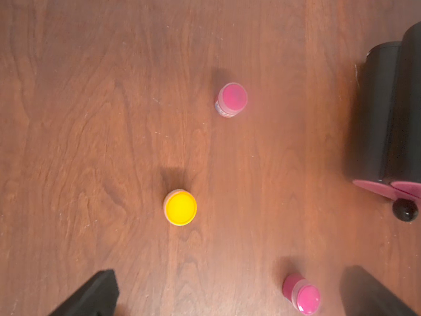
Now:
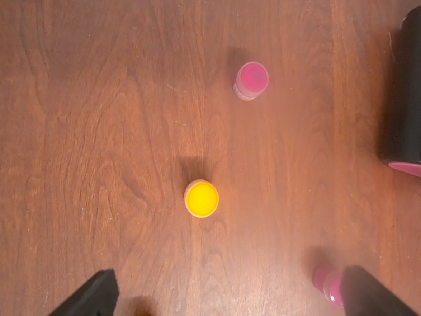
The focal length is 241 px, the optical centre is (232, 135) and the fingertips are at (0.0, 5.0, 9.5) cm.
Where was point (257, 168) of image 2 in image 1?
[234, 181]
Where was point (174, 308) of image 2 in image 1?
out of view
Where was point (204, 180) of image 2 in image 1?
[183, 190]
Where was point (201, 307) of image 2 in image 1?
[174, 315]
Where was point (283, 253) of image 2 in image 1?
[255, 262]
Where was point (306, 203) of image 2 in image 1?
[279, 216]
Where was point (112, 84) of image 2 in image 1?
[99, 94]
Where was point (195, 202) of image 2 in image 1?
[174, 210]
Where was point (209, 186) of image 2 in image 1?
[188, 196]
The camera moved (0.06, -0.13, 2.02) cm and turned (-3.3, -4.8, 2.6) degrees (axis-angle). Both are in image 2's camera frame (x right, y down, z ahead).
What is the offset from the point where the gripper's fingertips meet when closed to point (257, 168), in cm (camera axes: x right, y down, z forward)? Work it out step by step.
In image 1: (234, 181)
Lens distortion: small
Corrected for the turn = (234, 181) rotated by (3.3, 4.8, -2.6) degrees = (256, 166)
Parallax in y = 166 − 168 = -2 px, too small to triangulate
Depth ≈ 28.9 cm
Right of the camera ≈ 2.9 cm
Down from the camera ≈ 3.8 cm
From the fingertips = (right, down, depth) − fingertips = (2.9, 3.8, 28.9) − (0.0, 5.0, 9.5) = (2.9, -1.2, 19.4) cm
Between the fingers? no
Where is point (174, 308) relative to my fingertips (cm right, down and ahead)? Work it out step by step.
In image 1: out of view, so can't triangulate
Depth ≈ 25.8 cm
Right of the camera ≈ -6.2 cm
Down from the camera ≈ 17.4 cm
From the fingertips = (right, down, depth) − fingertips = (-6.2, 17.4, 25.8) − (0.0, 5.0, 9.5) = (-6.2, 12.4, 16.3) cm
Between the fingers? no
